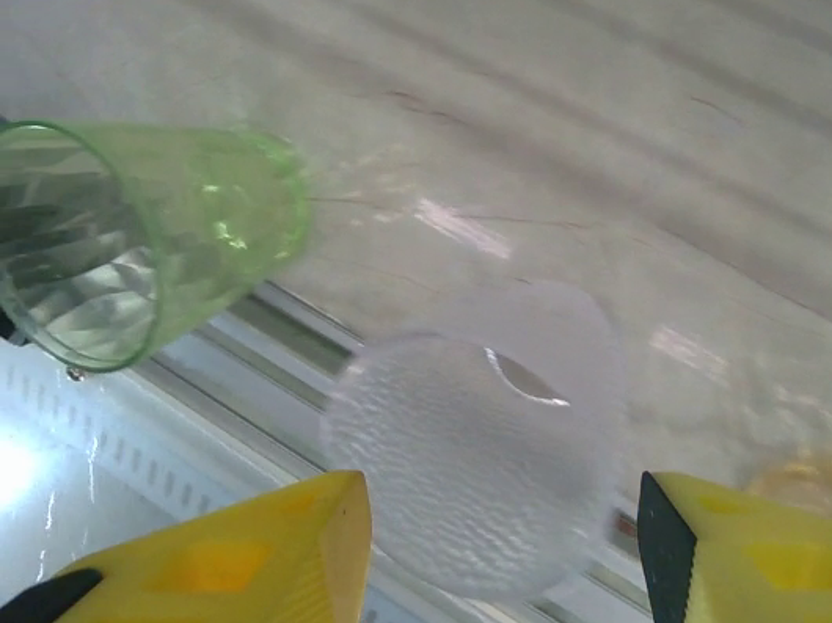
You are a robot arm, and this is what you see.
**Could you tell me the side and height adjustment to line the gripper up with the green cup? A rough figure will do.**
4 inches to the left, 1 inch up

